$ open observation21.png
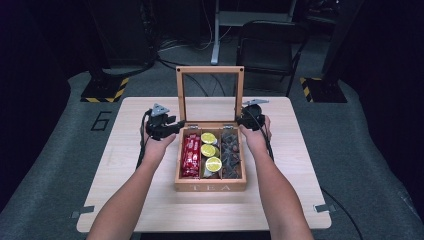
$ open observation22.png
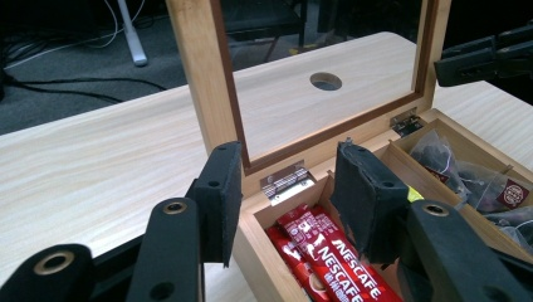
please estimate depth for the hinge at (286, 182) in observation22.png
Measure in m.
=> About 0.196 m.
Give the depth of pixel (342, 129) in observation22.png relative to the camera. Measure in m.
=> About 0.218 m.
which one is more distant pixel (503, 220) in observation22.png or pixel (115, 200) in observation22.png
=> Pixel (115, 200) in observation22.png.
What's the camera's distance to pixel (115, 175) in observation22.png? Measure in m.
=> About 0.278 m.
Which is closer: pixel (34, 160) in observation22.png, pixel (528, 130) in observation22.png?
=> Pixel (34, 160) in observation22.png.
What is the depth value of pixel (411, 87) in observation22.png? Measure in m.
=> About 0.255 m.
